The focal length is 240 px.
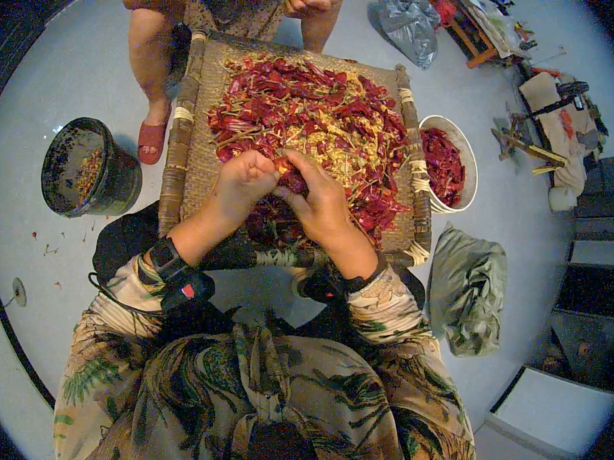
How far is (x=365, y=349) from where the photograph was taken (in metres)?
0.33

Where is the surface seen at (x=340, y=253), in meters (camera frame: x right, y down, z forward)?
(0.043, 0.030, 0.308)

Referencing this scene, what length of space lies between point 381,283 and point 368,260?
38 mm

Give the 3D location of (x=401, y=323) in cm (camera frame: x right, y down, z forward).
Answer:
(14.4, 14.2, 31.9)

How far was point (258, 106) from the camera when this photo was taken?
17.49 inches

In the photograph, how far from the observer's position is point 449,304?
811 millimetres

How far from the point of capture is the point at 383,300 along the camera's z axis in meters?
0.32

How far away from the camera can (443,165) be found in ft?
2.03

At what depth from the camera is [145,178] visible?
2.127 feet

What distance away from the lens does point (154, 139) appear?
643mm

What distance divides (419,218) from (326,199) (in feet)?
1.05

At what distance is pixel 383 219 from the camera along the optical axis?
518 mm

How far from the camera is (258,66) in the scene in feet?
1.53

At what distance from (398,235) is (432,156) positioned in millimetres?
293

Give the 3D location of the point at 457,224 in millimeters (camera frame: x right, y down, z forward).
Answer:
(1567, -54, 2097)

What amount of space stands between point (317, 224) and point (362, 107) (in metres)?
0.34
